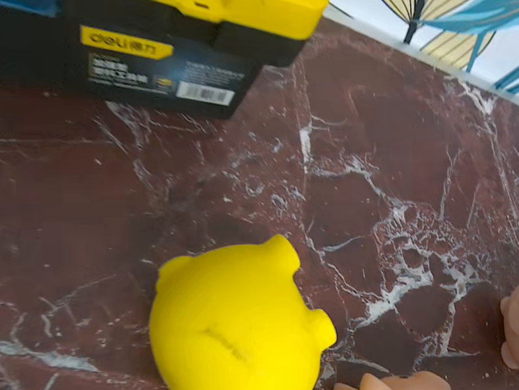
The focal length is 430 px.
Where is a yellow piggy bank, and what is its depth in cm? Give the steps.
Location: (239, 339)
Endpoints: (157, 365), (332, 324)
Apparent size = √((332 - 157)² + (365 - 324)²) = 180 px
Actual size ≈ 10.6 cm
Depth = focal length · actual size / apparent size = 430 · 10.6 / 180 = 25.3 cm
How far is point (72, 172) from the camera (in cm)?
31.6
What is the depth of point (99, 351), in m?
0.29
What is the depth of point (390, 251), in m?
0.44
